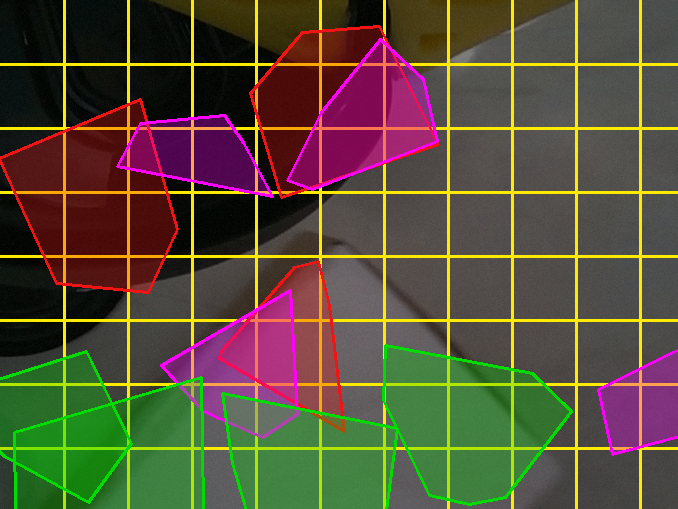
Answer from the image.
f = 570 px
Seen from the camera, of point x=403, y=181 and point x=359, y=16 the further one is point x=403, y=181.
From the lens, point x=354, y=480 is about 29.0 centimetres away.
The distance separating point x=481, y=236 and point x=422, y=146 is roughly 7.2 centimetres.
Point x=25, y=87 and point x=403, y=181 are 27.1 centimetres apart.
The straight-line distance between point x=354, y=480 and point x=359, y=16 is 25.6 centimetres.
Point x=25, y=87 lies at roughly 9.4 centimetres from the camera.
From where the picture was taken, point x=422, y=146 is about 35.1 centimetres away.
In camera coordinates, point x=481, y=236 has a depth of 37.3 centimetres.
